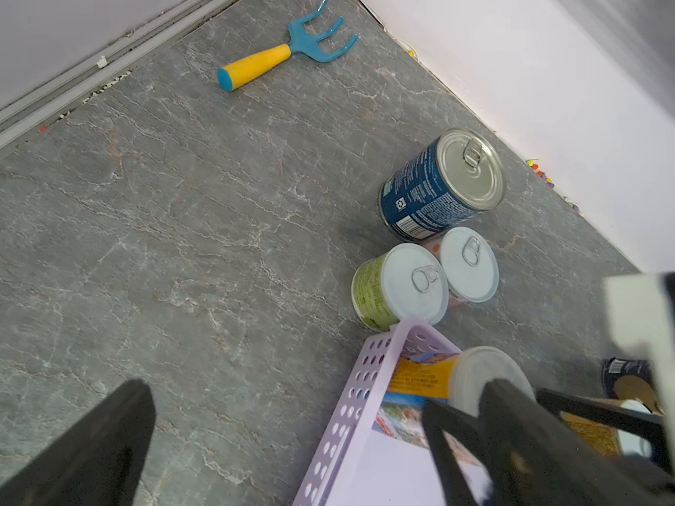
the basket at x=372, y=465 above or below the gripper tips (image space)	below
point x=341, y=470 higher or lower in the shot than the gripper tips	lower
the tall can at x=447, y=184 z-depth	32.3 cm
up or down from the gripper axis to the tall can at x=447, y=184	down
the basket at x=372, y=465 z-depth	31.5 cm
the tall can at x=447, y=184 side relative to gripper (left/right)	right
